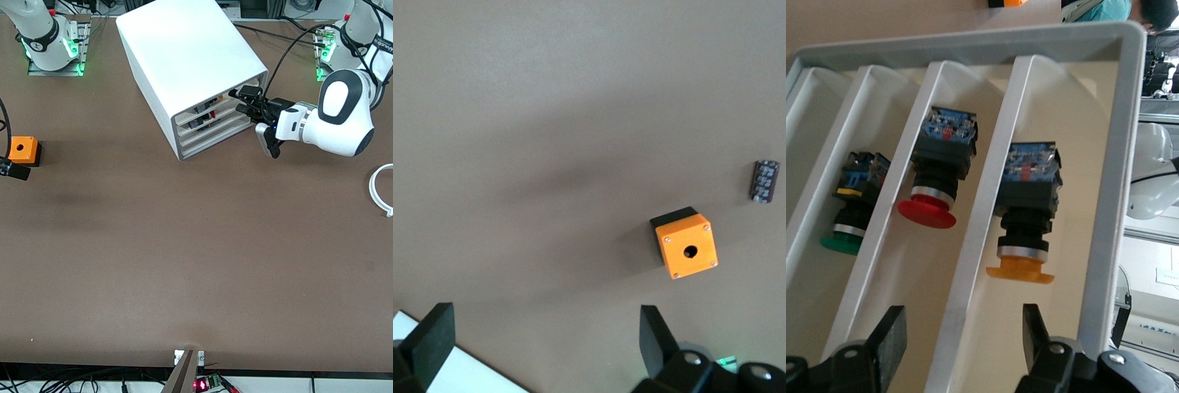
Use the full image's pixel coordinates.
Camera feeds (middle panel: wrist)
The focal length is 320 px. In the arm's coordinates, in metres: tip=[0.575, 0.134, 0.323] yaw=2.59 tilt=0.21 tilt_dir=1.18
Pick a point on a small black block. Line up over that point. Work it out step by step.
Small black block: pixel (764, 181)
Where the gripper would land: (553, 168)
Gap right in the picture ≈ 0.318 m
Gap up in the picture ≈ -0.022 m
Picture right, in the arm's axes = (cos(yaw), sin(yaw)) = (cos(2.59), sin(2.59)) = (-0.852, 0.524)
Picture up, in the arm's axes = (-sin(yaw), cos(yaw)) = (-0.524, -0.852)
Move = gap right · picture right + gap up · picture up = 0.318 · (-0.852, 0.524) + (-0.022) · (-0.524, -0.852) = (-0.259, 0.185) m
Target = tip + move = (0.575, 0.134) + (-0.259, 0.185) = (0.316, 0.319) m
Length of the move = √((-0.259)² + 0.185²) = 0.318 m
Already lined up (within 0.02 m)? 0.318 ≥ 0.02, so no
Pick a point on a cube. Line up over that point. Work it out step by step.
Cube: pixel (685, 245)
Where the gripper would land: (553, 168)
Gap right in the picture ≈ 0.190 m
Gap up in the picture ≈ -0.106 m
Picture right, in the arm's axes = (cos(yaw), sin(yaw)) = (cos(2.59), sin(2.59)) = (-0.852, 0.524)
Picture up, in the arm's axes = (-sin(yaw), cos(yaw)) = (-0.524, -0.852)
Move = gap right · picture right + gap up · picture up = 0.190 · (-0.852, 0.524) + (-0.106) · (-0.524, -0.852) = (-0.106, 0.190) m
Target = tip + move = (0.575, 0.134) + (-0.106, 0.190) = (0.469, 0.324) m
Length of the move = √((-0.106)² + 0.190²) = 0.218 m
Already lined up (within 0.02 m)? 0.218 ≥ 0.02, so no
